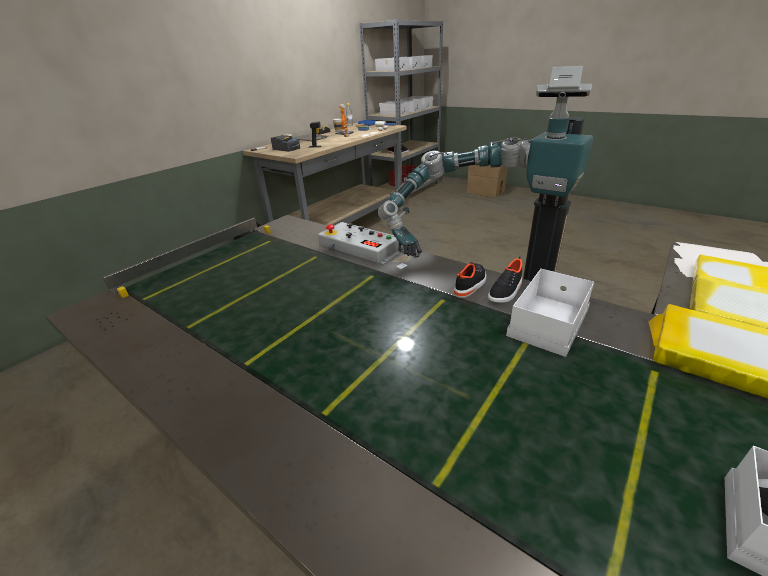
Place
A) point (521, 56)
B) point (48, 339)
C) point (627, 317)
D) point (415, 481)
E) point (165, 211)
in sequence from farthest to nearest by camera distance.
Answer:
point (521, 56), point (165, 211), point (48, 339), point (627, 317), point (415, 481)

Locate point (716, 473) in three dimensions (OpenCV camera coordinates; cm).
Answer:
(70.6, 39.4, 80.8)

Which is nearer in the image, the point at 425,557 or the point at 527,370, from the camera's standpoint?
the point at 425,557

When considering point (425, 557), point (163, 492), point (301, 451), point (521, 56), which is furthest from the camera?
point (521, 56)

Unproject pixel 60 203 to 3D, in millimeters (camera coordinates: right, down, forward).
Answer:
(-1980, -517, 2330)

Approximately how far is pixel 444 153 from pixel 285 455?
1.366m

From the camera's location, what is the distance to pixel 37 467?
5.765 ft

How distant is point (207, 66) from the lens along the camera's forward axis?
9.153 ft

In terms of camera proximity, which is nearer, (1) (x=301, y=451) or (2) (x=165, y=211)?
(1) (x=301, y=451)

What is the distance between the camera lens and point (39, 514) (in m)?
1.571

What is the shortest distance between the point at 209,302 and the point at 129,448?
95.7 cm

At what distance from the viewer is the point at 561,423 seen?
932mm

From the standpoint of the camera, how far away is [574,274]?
2.975m

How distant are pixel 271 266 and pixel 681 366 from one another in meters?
1.509

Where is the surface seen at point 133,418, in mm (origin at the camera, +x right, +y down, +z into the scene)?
(-1298, 676, 1974)

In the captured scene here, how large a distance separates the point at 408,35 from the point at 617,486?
4987 mm

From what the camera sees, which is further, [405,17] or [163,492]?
[405,17]

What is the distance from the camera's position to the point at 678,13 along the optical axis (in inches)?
131.32

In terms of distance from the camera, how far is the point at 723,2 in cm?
315.4

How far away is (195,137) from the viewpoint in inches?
112.74

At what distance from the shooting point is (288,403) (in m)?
1.026

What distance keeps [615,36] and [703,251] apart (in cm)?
315.2

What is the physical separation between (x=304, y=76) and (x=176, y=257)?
2.487 metres
